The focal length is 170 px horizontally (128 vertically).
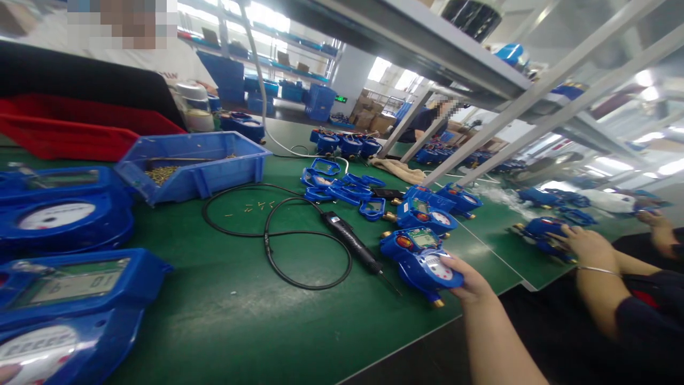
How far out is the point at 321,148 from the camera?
71.6 cm

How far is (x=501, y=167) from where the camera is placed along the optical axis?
146.9 cm

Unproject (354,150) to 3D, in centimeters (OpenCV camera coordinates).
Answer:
(9.0, -25.3, 75.6)

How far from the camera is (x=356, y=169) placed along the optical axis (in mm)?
763

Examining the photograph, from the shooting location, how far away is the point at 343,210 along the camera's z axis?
0.495 metres

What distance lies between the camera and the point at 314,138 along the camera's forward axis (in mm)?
717

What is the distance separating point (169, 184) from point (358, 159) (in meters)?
0.720

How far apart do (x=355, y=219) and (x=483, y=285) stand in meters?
0.292

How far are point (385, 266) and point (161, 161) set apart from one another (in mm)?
600

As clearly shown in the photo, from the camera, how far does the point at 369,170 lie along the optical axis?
0.779 meters

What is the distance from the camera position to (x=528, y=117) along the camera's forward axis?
20.54 inches

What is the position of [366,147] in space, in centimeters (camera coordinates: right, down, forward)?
(16.1, -30.3, 85.1)

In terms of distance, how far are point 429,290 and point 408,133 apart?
1824mm

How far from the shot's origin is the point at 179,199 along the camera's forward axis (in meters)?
0.351

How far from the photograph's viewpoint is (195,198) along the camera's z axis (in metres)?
0.377

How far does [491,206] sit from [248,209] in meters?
1.118

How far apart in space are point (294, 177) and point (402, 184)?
0.466m

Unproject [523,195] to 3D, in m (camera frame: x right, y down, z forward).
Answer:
(1.246, 0.024, 1.112)
